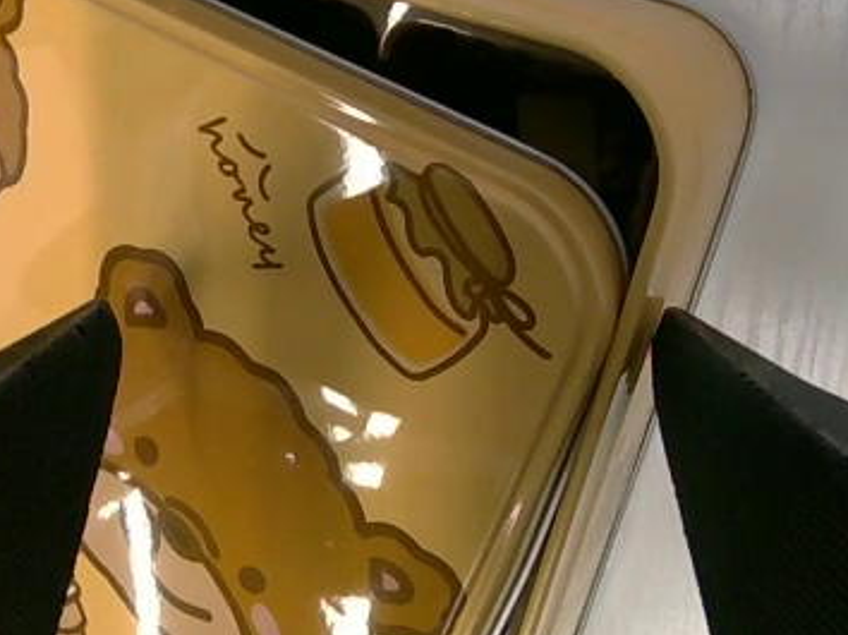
> Please find the distance between the gold tin at column 365, row 293 and the gripper's fingertips. (Unit: metres) Reply in plain English.
That's about 0.016 metres.
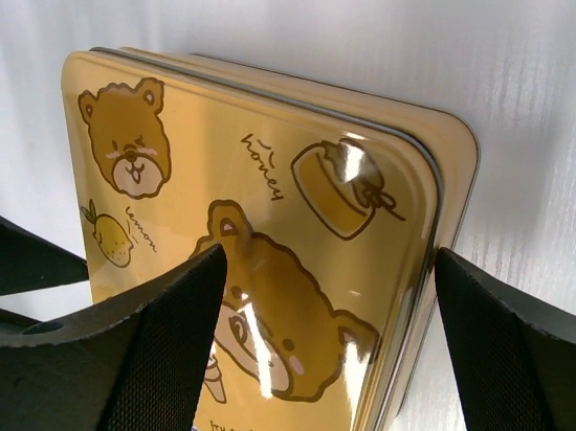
> Please find the distance between the gold tin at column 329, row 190 and the gripper's fingertips. (Unit: metres) Reply in plain English.
That's about 0.029 metres.
